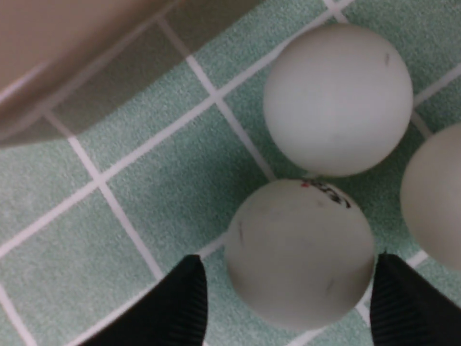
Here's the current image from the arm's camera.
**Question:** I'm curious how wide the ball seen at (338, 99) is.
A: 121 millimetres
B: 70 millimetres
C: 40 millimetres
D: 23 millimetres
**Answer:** C: 40 millimetres

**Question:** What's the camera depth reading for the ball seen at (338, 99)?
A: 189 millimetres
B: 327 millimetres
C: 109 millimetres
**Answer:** C: 109 millimetres

